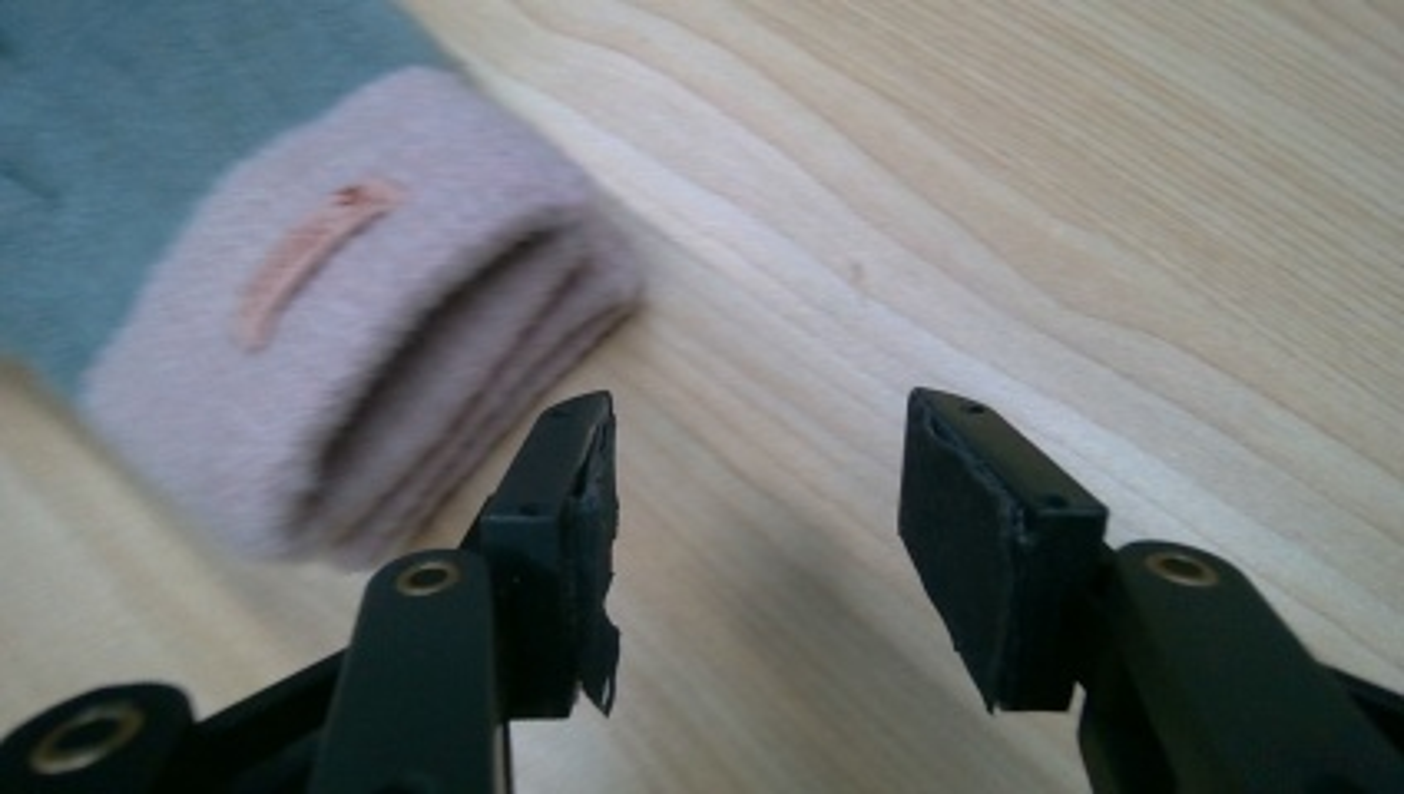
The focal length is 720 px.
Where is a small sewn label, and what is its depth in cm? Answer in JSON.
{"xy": [362, 200], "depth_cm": 11.1}
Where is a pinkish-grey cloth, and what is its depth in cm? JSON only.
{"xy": [306, 418], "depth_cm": 10.4}
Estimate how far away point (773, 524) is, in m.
0.133
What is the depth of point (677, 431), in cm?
13.9
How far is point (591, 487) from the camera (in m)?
0.081
